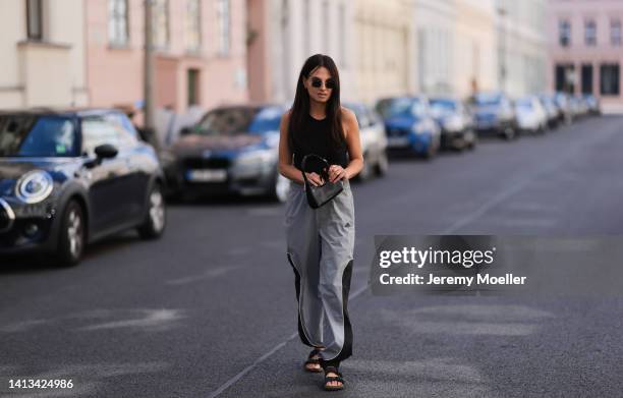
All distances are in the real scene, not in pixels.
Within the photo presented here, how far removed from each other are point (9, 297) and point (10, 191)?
163 cm

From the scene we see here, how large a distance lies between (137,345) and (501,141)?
38.0 meters

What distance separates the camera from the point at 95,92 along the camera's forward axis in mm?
25781

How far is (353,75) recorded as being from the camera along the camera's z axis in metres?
47.7

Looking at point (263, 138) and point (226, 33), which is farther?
point (226, 33)

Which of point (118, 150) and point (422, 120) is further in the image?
point (422, 120)

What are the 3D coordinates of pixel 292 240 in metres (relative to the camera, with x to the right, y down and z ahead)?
(-0.10, 0.21, 6.76)

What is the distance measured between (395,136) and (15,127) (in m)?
18.7

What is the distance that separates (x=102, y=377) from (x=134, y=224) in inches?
261

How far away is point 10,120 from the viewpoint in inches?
504

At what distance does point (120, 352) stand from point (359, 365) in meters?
1.46

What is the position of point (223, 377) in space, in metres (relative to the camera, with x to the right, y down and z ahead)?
(-0.47, 0.94, 7.02)

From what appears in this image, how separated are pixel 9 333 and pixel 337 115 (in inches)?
118

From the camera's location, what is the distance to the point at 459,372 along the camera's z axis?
7.11m

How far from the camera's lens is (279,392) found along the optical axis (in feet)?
21.7

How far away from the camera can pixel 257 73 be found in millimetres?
37906

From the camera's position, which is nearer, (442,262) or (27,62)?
(442,262)

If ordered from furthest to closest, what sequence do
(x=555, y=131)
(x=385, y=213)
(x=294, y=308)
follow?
1. (x=555, y=131)
2. (x=385, y=213)
3. (x=294, y=308)

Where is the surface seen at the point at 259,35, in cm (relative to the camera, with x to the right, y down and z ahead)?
(-148, -464, 3750)

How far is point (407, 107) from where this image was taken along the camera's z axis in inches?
1233

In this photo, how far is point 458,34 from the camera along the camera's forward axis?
70750 mm

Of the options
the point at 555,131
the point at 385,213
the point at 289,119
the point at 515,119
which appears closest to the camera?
the point at 289,119

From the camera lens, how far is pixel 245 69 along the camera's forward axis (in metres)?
36.1
